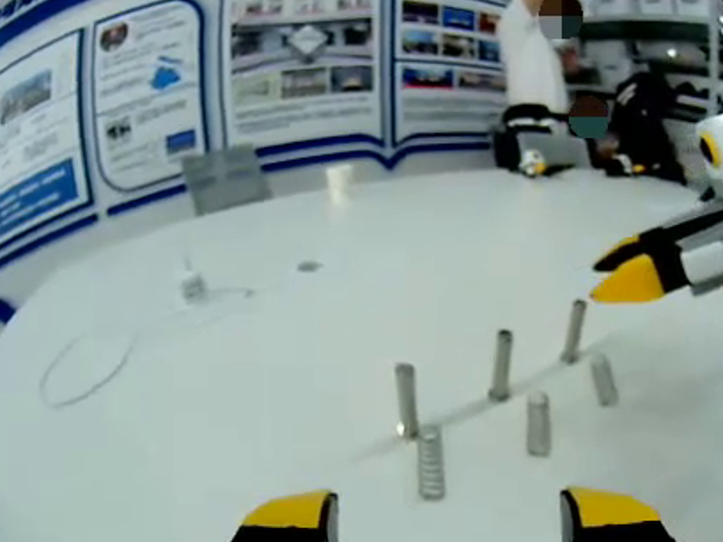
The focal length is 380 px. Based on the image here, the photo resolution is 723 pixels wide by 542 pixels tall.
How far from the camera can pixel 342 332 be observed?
14.78 inches

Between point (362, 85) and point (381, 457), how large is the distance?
7.461 feet

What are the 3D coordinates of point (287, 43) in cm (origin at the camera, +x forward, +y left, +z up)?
(186.7, 48.9, 131.0)

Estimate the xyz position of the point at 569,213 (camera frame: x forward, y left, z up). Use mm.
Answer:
(721, -443, 137)

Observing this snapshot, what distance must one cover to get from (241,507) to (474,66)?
2757 millimetres

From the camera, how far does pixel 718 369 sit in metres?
0.227

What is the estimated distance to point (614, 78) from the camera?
1944 mm

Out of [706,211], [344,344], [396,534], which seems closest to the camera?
[396,534]

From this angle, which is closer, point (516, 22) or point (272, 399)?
point (272, 399)

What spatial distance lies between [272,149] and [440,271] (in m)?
1.879

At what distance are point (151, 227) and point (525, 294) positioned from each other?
2.175m

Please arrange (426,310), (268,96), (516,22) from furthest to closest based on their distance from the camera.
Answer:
(268,96) > (516,22) > (426,310)

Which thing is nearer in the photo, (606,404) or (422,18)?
(606,404)

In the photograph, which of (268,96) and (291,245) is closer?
(291,245)

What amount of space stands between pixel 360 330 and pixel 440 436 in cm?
15.9

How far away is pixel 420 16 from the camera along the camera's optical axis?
6.671 ft

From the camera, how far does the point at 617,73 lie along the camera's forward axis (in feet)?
6.285

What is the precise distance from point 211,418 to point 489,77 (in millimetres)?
2773

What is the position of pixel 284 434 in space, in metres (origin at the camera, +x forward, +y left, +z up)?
(0.255, 0.061, -0.117)

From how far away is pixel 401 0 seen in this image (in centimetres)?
194.9

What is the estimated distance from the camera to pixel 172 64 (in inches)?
66.16

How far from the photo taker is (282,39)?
72.73 inches

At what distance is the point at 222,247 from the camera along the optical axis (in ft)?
2.289
